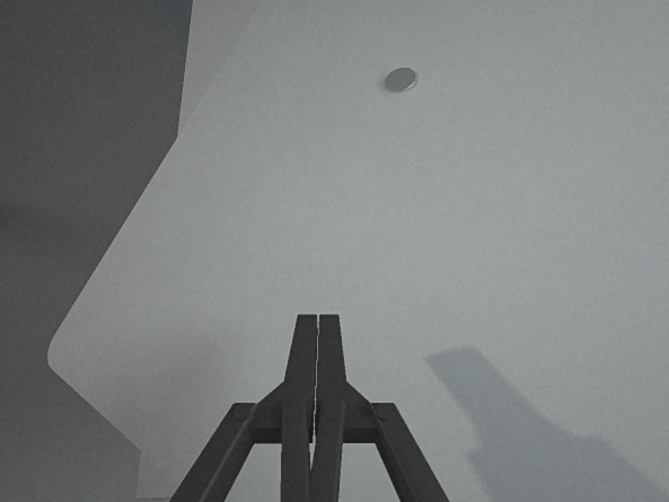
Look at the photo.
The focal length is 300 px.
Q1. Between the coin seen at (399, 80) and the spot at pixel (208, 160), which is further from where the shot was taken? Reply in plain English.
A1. Of the spot at pixel (208, 160) and the coin seen at (399, 80), the more distant from the viewpoint is the spot at pixel (208, 160).

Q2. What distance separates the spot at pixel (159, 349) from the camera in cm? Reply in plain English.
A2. From where the picture was taken, the spot at pixel (159, 349) is about 19.6 cm away.

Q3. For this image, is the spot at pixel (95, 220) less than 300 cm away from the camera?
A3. yep

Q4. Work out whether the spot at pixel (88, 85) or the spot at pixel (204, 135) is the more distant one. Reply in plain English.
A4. Seen from the camera, of the spot at pixel (88, 85) and the spot at pixel (204, 135) the further one is the spot at pixel (88, 85).

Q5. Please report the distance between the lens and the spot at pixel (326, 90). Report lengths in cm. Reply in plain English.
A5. The camera sees the spot at pixel (326, 90) at a depth of 23.0 cm.

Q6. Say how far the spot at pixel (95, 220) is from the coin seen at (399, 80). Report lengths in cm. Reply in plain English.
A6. The Euclidean distance from the spot at pixel (95, 220) to the coin seen at (399, 80) measures 171.3 cm.

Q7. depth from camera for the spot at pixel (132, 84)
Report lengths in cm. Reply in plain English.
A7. The spot at pixel (132, 84) has a depth from the camera of 178.0 cm.

